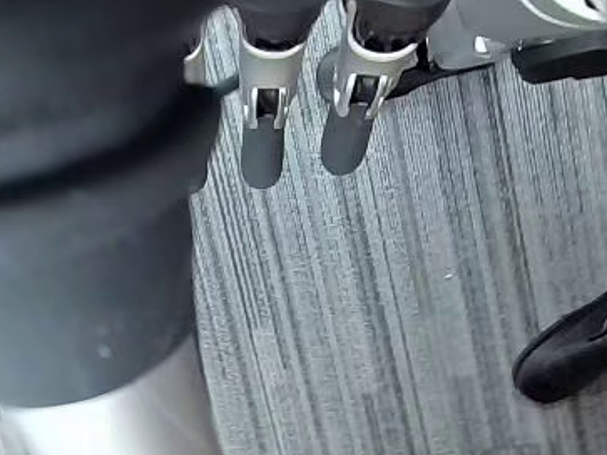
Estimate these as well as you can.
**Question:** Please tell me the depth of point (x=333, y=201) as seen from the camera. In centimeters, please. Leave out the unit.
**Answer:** 59.3

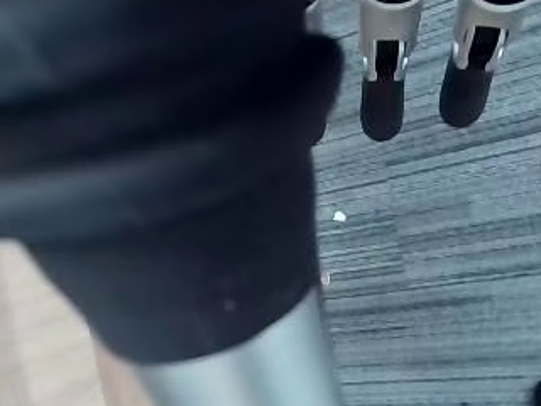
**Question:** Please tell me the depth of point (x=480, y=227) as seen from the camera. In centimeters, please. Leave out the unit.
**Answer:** 55.1

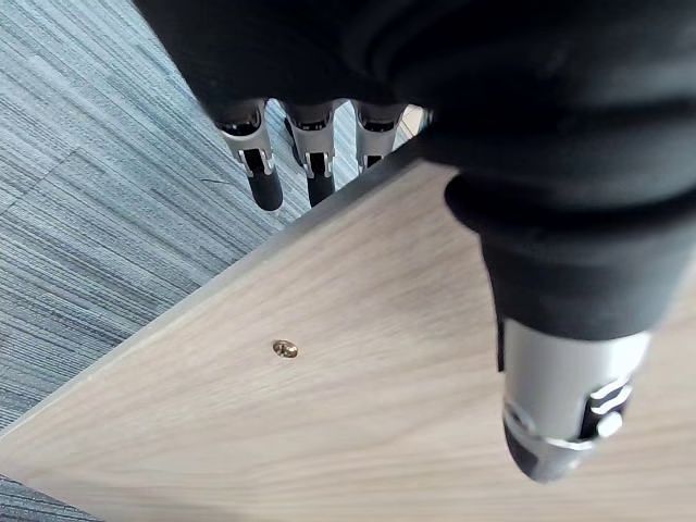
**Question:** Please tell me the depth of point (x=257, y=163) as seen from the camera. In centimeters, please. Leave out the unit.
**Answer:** 15.4

